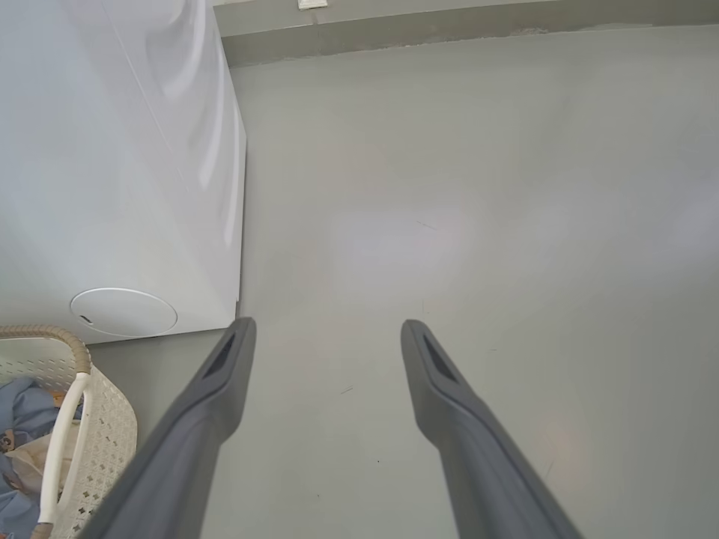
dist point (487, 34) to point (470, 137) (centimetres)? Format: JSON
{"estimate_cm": 42.1}
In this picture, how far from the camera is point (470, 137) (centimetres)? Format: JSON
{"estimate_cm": 74.3}
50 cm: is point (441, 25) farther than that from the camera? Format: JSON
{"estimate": true}
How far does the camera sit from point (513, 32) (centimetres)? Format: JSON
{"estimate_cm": 98.9}
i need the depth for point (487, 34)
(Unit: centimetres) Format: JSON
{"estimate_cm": 98.3}
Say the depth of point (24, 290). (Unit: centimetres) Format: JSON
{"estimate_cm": 33.6}
